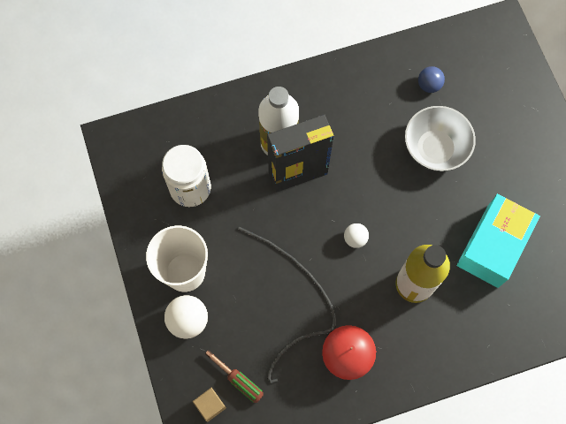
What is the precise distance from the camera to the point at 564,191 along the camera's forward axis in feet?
4.46

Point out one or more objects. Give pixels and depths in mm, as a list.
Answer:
- ball (186, 316): 1227 mm
- box (498, 241): 1269 mm

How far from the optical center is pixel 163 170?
49.80 inches

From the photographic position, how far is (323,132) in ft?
3.97

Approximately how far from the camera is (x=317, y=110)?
1404 millimetres

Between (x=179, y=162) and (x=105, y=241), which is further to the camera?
(x=105, y=241)

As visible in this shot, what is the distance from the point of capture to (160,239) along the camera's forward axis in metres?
1.24

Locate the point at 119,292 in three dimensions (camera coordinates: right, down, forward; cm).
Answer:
(-39.6, 19.6, 196.9)

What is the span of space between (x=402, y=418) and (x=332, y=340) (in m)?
0.75

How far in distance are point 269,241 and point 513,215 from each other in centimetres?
39.1

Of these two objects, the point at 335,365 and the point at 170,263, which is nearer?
the point at 335,365

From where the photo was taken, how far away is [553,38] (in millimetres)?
2185

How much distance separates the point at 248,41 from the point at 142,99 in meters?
0.32

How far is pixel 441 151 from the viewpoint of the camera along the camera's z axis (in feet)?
4.52

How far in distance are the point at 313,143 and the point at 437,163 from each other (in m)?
0.27

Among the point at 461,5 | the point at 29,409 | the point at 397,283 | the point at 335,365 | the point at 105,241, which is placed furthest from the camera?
the point at 461,5

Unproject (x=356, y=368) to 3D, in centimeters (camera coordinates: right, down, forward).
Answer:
(11.0, 23.3, 120.5)

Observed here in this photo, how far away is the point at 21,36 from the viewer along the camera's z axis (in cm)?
218.1
